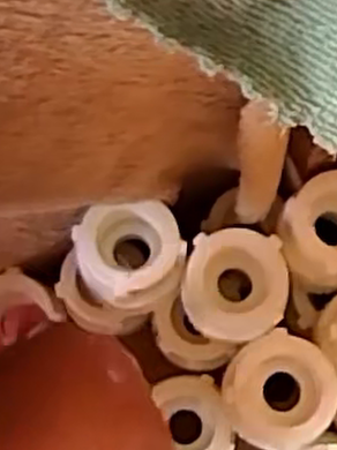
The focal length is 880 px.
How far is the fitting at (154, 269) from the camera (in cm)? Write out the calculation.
Opposite edges: (73, 252), (185, 252)
Physical span ≈ 4.2 cm
Span in the image = 185 - 73 = 112 px
Depth = focal length * physical span / span in the image = 880 * 4.2 / 112 = 33.0 cm
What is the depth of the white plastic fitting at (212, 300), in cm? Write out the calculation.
Opposite edges: (234, 227), (234, 343)
Physical span ≈ 4.1 cm
Span in the image = 343 - 227 = 116 px
Depth = focal length * physical span / span in the image = 880 * 4.1 / 116 = 31.1 cm
